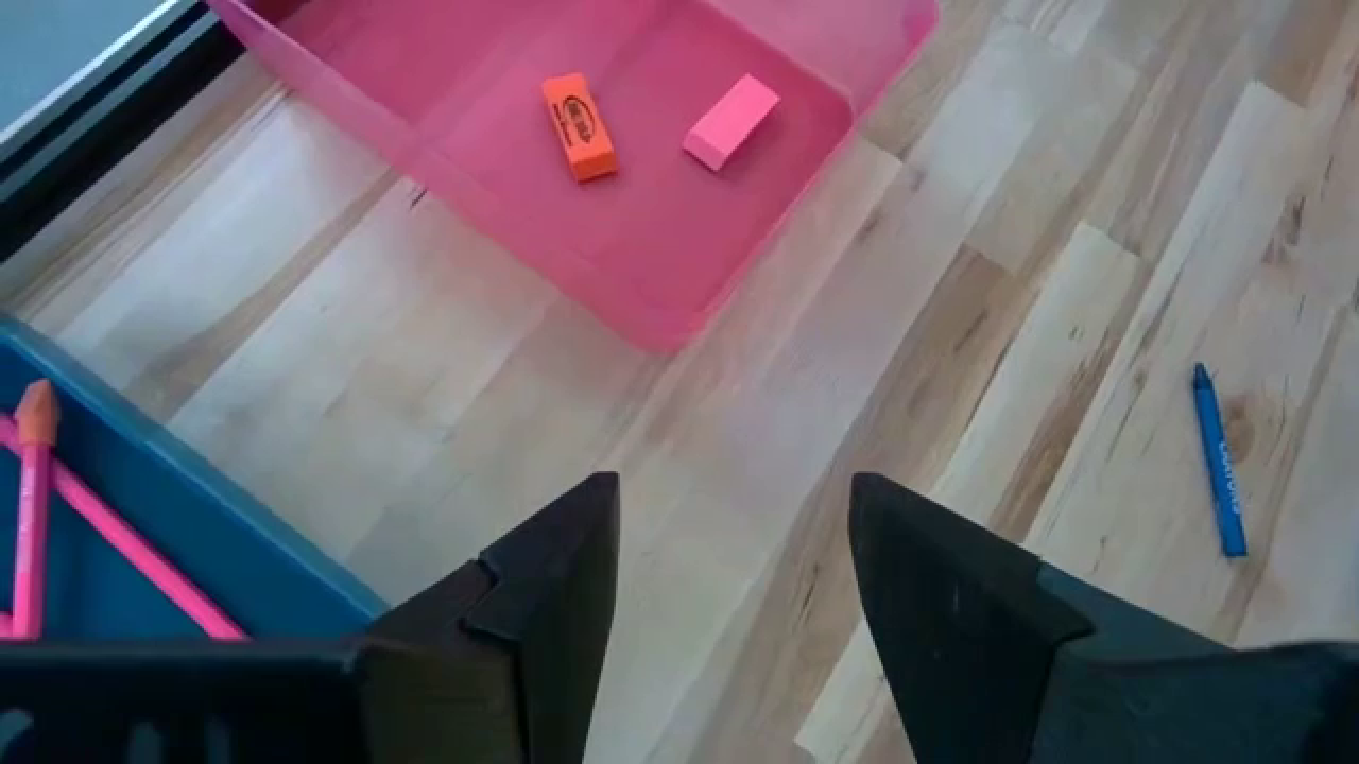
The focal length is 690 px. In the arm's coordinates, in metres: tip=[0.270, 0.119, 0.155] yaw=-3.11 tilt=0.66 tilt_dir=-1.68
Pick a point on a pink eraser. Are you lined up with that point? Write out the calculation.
Pink eraser: pixel (718, 134)
Spot straight below the gripper: (664, 566)
Error right in the image ≈ 0.023 m
Error up in the image ≈ 0.194 m
Image right, in the arm's axes = (cos(yaw), sin(yaw)) = (cos(-3.11), sin(-3.11)) = (-1.000, -0.032)
Image up, in the arm's axes = (-sin(yaw), cos(yaw)) = (0.032, -1.000)
Move = error right × image right + error up × image up = 0.023 × (-1.000, -0.032) + 0.194 × (0.032, -1.000) = (-0.017, -0.195) m
New position = tip + move = (0.270, 0.119) + (-0.017, -0.195) = (0.253, -0.076) m
Distance to move = √((-0.017)² + (-0.195)²) = 0.196 m
Lined up (within 0.02 m)? 0.196 ≥ 0.02, so no
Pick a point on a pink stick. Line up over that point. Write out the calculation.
Pink stick: pixel (124, 540)
Spot straight below the gripper: (664, 566)
Error right in the image ≈ -0.197 m
Error up in the image ≈ 0.008 m
Image right, in the arm's axes = (cos(yaw), sin(yaw)) = (cos(-3.11), sin(-3.11)) = (-1.000, -0.032)
Image up, in the arm's axes = (-sin(yaw), cos(yaw)) = (0.032, -1.000)
Move = error right × image right + error up × image up = -0.197 × (-1.000, -0.032) + 0.008 × (0.032, -1.000) = (0.197, -0.002) m
New position = tip + move = (0.270, 0.119) + (0.197, -0.002) = (0.467, 0.117) m
Distance to move = √(0.197² + (-0.002)²) = 0.197 m
Lined up before moving (within 0.02 m)? 0.197 ≥ 0.02, so no
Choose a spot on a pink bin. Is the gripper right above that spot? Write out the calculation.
Pink bin: pixel (421, 71)
Spot straight below the gripper: (664, 566)
Error right in the image ≈ -0.116 m
Error up in the image ≈ 0.224 m
Image right, in the arm's axes = (cos(yaw), sin(yaw)) = (cos(-3.11), sin(-3.11)) = (-1.000, -0.032)
Image up, in the arm's axes = (-sin(yaw), cos(yaw)) = (0.032, -1.000)
Move = error right × image right + error up × image up = -0.116 × (-1.000, -0.032) + 0.224 × (0.032, -1.000) = (0.123, -0.220) m
New position = tip + move = (0.270, 0.119) + (0.123, -0.220) = (0.393, -0.101) m
Distance to move = √(0.123² + (-0.220)²) = 0.252 m
Lined up (within 0.02 m)? 0.252 ≥ 0.02, so no
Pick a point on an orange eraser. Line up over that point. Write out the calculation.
Orange eraser: pixel (582, 134)
Spot straight below the gripper: (664, 566)
Error right in the image ≈ -0.039 m
Error up in the image ≈ 0.189 m
Image right, in the arm's axes = (cos(yaw), sin(yaw)) = (cos(-3.11), sin(-3.11)) = (-1.000, -0.032)
Image up, in the arm's axes = (-sin(yaw), cos(yaw)) = (0.032, -1.000)
Move = error right × image right + error up × image up = -0.039 × (-1.000, -0.032) + 0.189 × (0.032, -1.000) = (0.045, -0.188) m
New position = tip + move = (0.270, 0.119) + (0.045, -0.188) = (0.315, -0.069) m
Distance to move = √(0.045² + (-0.188)²) = 0.193 m
Lined up before moving (within 0.02 m)? 0.193 ≥ 0.02, so no
